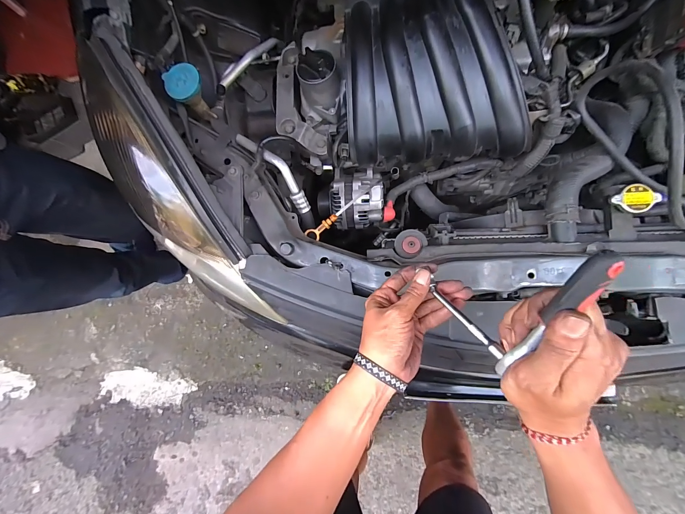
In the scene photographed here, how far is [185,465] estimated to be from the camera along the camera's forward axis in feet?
4.10

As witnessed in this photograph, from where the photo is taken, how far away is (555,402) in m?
0.20

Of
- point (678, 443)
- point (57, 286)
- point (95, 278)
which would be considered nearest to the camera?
point (57, 286)

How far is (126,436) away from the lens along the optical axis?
1.30 m

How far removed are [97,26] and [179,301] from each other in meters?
1.13

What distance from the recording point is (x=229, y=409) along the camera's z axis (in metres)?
1.27

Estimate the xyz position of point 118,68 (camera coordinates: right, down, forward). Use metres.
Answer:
(-0.332, -0.279, 0.430)

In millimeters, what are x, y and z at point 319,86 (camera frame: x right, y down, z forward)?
(-41, -302, 512)

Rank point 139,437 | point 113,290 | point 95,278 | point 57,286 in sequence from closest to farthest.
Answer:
point 57,286 < point 95,278 < point 113,290 < point 139,437

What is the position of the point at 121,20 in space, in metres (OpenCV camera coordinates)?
(-0.349, -0.374, 0.460)

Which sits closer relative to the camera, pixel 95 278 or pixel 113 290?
pixel 95 278

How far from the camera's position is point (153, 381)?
1325 millimetres

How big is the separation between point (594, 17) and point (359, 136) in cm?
42.6

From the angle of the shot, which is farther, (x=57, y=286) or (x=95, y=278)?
(x=95, y=278)

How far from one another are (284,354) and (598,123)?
120.3cm

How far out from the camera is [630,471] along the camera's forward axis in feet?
3.31

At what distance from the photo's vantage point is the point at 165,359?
132.4cm

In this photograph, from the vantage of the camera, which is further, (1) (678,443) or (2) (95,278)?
(1) (678,443)

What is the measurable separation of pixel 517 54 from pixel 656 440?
136.1cm

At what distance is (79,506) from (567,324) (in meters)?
1.99

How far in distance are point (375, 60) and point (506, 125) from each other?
23.4 cm

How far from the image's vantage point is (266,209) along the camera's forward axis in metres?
0.51

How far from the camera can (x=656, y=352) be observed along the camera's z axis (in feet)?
1.37
